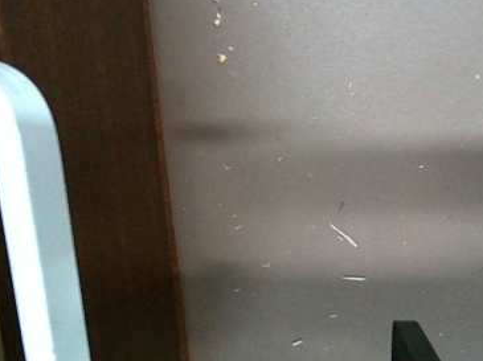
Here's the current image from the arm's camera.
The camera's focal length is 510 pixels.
Input: Check: the white loop handle @ <20, 220> lies to the left of the end effector? Yes or no?
Output: yes
Input: Estimate the vertical offset, in the gripper frame, from the end-effector axis to the white loop handle @ <20, 220>. Give it in cm. Answer in a sentence.
Output: You need 5.1 centimetres up.
